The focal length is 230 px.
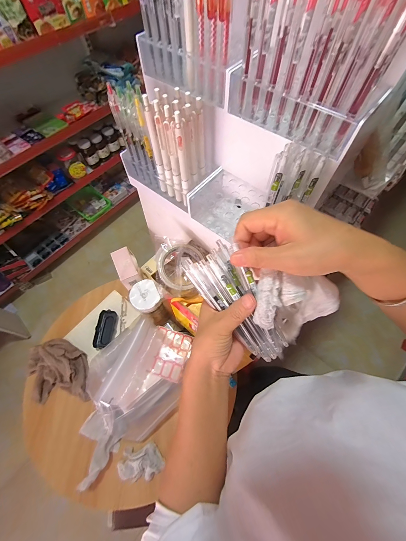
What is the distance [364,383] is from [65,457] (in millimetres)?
683

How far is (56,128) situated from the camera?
1.169 m

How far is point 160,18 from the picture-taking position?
0.267 metres

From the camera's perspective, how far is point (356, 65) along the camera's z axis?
0.201 metres

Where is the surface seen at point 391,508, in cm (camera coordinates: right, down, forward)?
(12.8, 16.2, 15.7)

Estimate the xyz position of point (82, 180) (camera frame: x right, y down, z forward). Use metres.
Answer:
(-0.758, -0.564, 1.444)

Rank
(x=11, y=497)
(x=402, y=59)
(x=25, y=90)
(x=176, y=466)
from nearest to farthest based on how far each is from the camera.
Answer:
(x=402, y=59) < (x=176, y=466) < (x=11, y=497) < (x=25, y=90)

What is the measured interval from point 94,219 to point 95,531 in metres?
1.623

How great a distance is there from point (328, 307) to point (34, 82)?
181.1cm

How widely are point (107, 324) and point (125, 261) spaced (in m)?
0.234

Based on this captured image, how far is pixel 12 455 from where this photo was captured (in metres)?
1.138

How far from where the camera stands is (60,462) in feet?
1.817

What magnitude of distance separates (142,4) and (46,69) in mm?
1480

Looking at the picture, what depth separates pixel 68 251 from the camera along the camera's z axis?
1.532 meters

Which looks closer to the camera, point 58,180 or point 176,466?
point 176,466

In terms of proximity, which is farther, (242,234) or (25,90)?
(25,90)

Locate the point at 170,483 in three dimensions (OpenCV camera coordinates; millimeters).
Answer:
(-38, 243, 263)

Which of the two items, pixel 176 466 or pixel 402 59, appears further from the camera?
pixel 176 466

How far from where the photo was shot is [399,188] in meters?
1.594

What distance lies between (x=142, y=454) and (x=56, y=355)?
329mm

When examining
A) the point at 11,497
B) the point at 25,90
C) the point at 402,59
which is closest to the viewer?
the point at 402,59

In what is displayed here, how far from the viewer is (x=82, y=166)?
133.4 cm

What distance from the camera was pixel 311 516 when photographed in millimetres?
173
